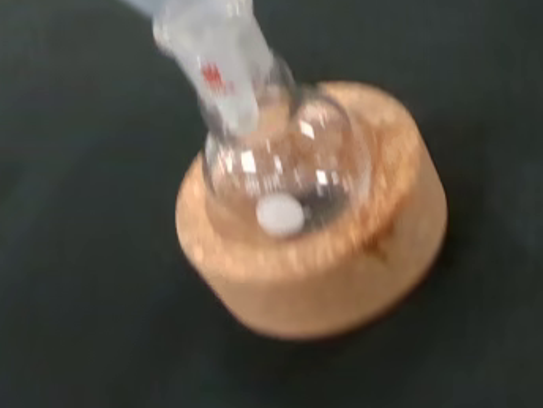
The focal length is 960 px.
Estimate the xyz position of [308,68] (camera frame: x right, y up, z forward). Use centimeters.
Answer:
(1.4, 5.1, 36.9)

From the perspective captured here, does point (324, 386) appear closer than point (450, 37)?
Yes

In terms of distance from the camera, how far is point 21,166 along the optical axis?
15.72 inches

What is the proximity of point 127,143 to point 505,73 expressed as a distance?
0.15 m

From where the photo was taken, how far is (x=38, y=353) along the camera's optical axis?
0.32 m

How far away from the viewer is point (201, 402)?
0.28 meters

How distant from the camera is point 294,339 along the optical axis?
0.29 m

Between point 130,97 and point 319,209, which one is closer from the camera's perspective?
point 319,209

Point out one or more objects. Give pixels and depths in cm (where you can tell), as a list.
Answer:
- flask (281, 168): 26.9 cm
- cork ring (321, 250)

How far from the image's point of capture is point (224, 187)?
27.9 cm

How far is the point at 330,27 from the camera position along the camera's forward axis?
381 millimetres

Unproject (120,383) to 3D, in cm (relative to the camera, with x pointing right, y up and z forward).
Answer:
(-4.6, -5.6, 30.1)

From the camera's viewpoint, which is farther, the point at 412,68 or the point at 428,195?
the point at 412,68

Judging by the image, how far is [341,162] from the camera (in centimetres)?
27.2

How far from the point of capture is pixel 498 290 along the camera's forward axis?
268 mm

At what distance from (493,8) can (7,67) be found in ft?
0.74

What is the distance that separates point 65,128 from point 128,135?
3.5 centimetres

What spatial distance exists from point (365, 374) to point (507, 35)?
0.14 m
